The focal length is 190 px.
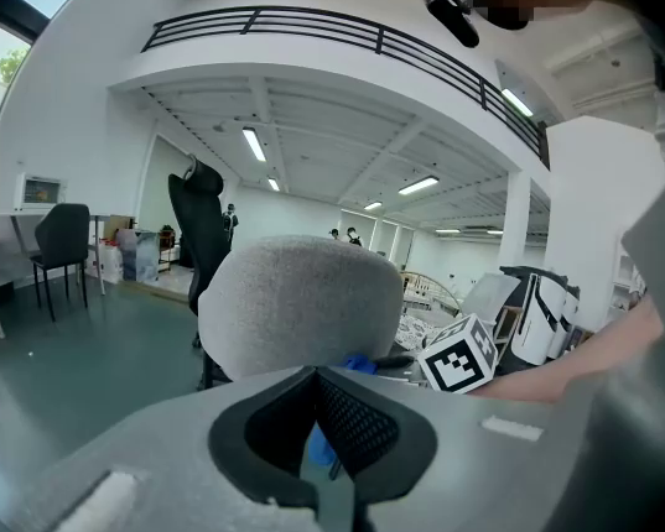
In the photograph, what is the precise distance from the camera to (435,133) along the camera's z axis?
2.077 meters

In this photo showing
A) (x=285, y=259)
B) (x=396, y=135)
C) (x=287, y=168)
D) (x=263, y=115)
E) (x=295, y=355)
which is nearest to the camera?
(x=285, y=259)

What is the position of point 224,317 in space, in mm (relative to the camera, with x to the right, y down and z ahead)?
(-158, 75, 242)

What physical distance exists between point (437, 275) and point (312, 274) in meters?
6.399

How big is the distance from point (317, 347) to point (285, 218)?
5309 millimetres

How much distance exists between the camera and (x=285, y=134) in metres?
2.851

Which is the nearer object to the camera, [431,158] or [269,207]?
[431,158]

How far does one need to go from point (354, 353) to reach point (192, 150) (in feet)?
16.044

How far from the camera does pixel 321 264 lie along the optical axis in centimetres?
20.3

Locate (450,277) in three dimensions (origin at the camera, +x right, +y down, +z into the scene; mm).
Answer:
(3822, 340, 5678)

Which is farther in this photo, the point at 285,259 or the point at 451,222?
the point at 451,222

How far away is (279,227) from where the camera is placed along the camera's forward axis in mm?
5179

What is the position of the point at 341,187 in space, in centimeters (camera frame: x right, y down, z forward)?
(26.0, -214.9, 497.9)

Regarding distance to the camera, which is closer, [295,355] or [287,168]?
[295,355]

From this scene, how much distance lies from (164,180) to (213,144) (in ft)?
4.533

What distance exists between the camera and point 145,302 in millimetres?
1207

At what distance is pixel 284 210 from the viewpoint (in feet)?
16.874

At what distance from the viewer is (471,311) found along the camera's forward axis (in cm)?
128.6

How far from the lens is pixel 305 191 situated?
16.547ft

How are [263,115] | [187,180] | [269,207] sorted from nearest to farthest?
1. [187,180]
2. [263,115]
3. [269,207]

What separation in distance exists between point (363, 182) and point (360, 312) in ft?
14.798

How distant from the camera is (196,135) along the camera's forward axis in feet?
9.442

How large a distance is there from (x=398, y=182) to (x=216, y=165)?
4.584 meters
